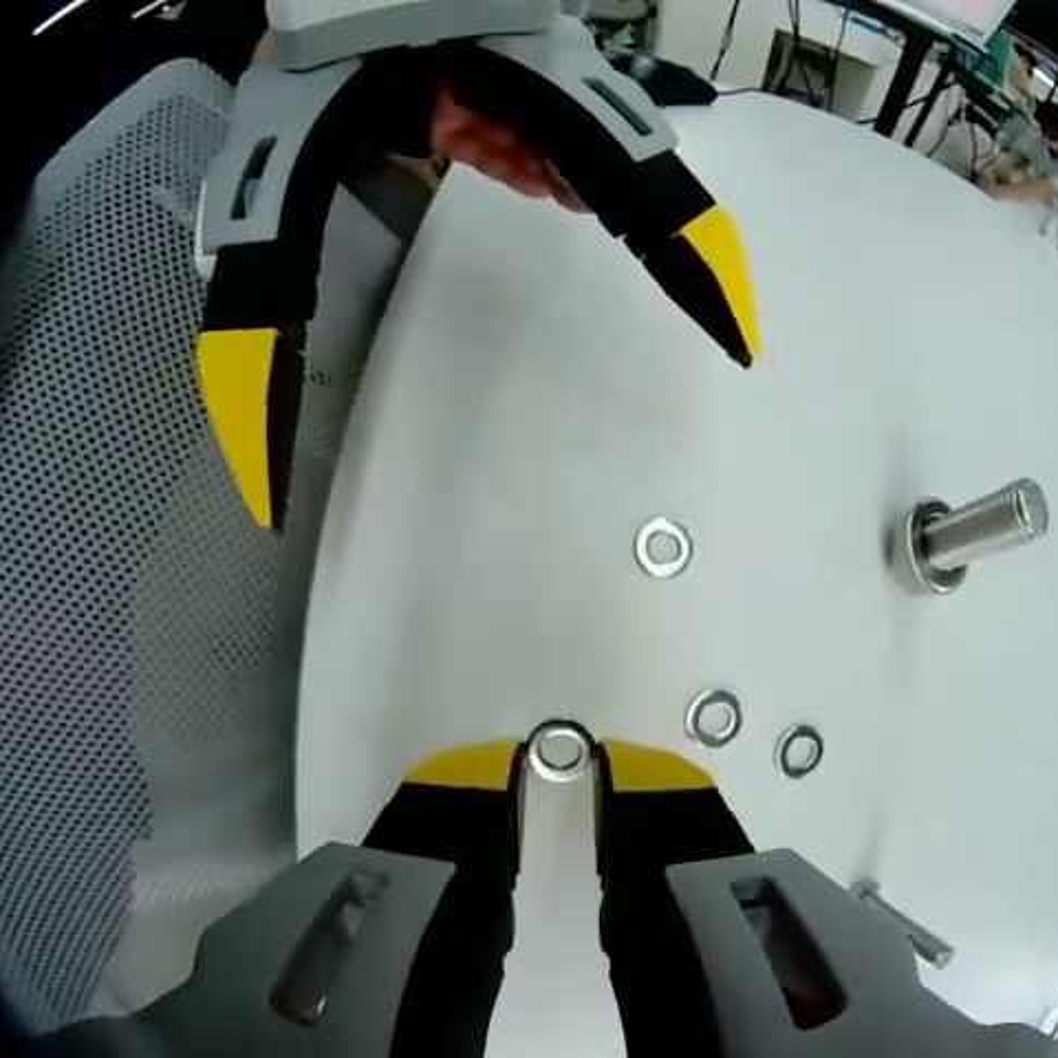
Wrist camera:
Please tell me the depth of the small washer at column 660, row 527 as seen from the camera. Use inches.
About 6.0 in
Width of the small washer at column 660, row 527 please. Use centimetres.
About 1.9 cm
